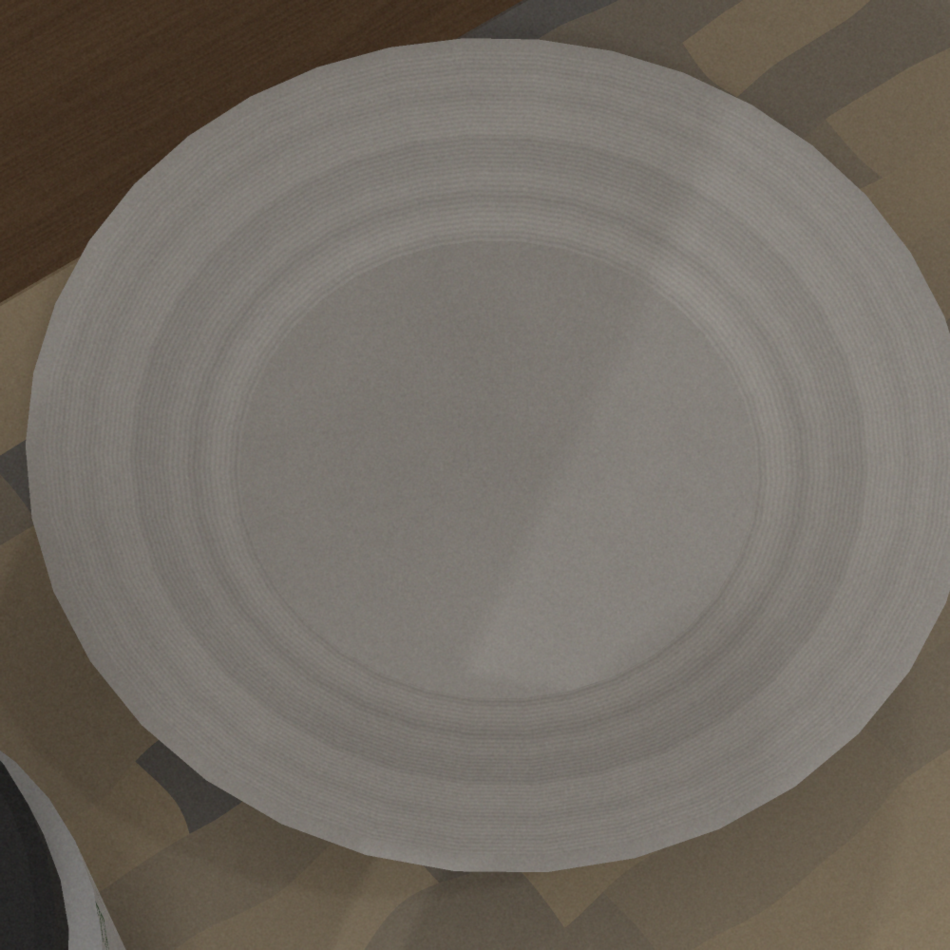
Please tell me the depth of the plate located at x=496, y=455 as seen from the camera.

~44.2 centimetres

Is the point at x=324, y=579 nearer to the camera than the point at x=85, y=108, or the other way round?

the point at x=324, y=579

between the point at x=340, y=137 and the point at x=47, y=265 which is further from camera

the point at x=47, y=265

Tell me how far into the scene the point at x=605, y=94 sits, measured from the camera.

~46.5 centimetres

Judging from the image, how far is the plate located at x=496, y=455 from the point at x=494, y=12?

~128.6 centimetres

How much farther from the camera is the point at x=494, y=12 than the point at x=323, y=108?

~121.8 centimetres

